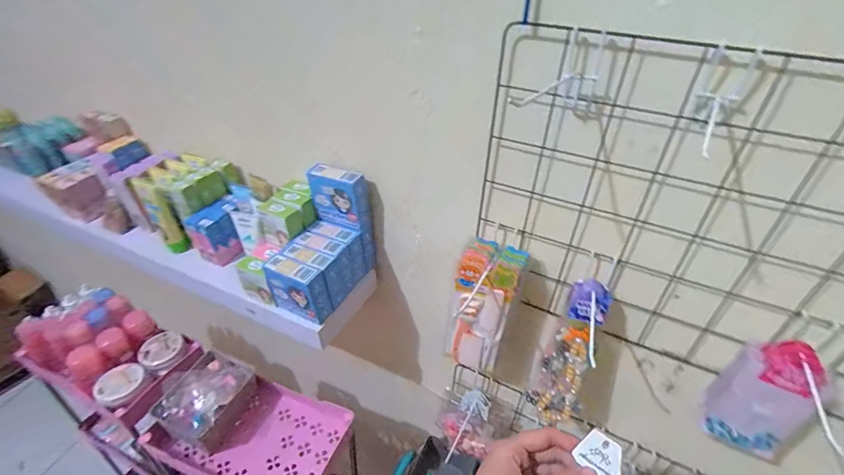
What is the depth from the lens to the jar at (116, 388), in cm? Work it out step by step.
Edges: (96, 402), (144, 368)
Physical span across the view ≈ 10.6 cm
Span in the image = √((144 − 96)² + (402 − 368)²) = 59 px
Focal length ≈ 410 px
Depth = focal length × physical span / span in the image = 410 × 10.6 / 59 = 73.7 cm
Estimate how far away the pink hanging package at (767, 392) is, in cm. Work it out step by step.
Edges: (810, 346), (721, 442)
Physical span across the view ≈ 14.7 cm
Span in the image = √((810 − 721)² + (442 − 346)²) = 131 px
Depth = focal length × physical span / span in the image = 410 × 14.7 / 131 = 46.0 cm
